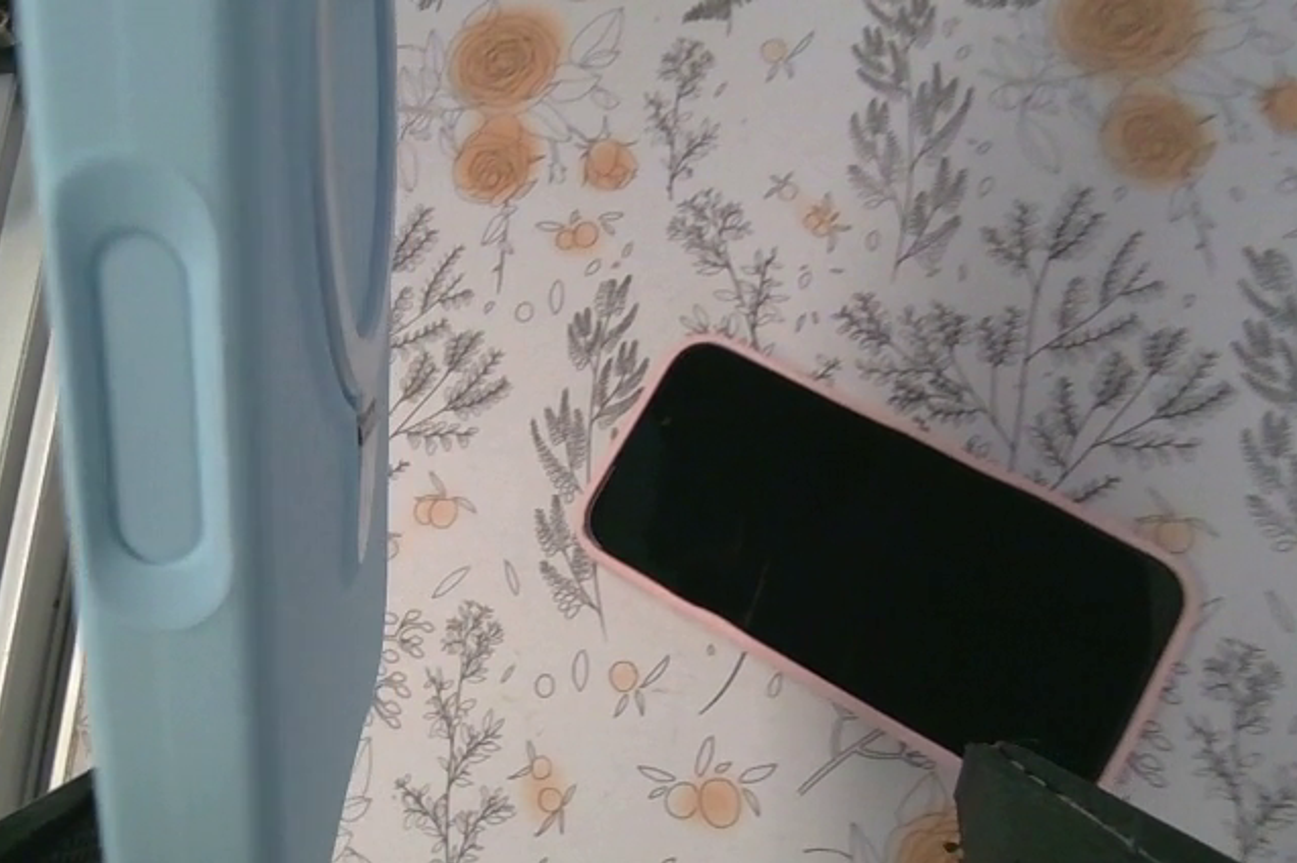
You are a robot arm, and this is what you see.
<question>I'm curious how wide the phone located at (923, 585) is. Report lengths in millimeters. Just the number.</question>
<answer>74</answer>
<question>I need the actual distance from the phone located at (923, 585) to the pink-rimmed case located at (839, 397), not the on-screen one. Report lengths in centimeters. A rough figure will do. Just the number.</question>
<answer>6</answer>
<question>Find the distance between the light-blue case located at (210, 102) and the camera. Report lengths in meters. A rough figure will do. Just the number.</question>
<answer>0.05</answer>
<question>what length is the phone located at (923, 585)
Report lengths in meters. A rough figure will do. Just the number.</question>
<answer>0.15</answer>
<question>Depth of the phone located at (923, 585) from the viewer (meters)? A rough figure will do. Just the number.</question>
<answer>0.23</answer>
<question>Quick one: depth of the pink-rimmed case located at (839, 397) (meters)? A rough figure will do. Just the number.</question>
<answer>0.25</answer>
